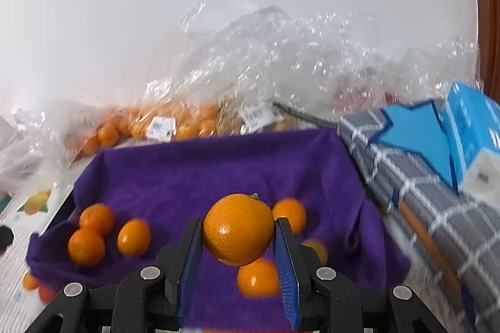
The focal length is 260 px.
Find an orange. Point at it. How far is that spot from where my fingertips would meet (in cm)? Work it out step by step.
Where the fingertips would meet: at (240, 230), depth ≈ 12.9 cm
Orange: at (238, 226), depth ≈ 10.5 cm
Forward = object depth - fingertip depth = 10.5 - 12.9 = -2.4 cm
Right of the fingertips ≈ -0.1 cm
Down from the fingertips ≈ -0.9 cm
Straight-line distance = √(forward² + right² + down²) = √((-2.4)² + (-0.1)² + (-0.9)²) = 2.6 cm
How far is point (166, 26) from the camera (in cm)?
41.1
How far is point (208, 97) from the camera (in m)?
0.41
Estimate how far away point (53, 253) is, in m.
0.21
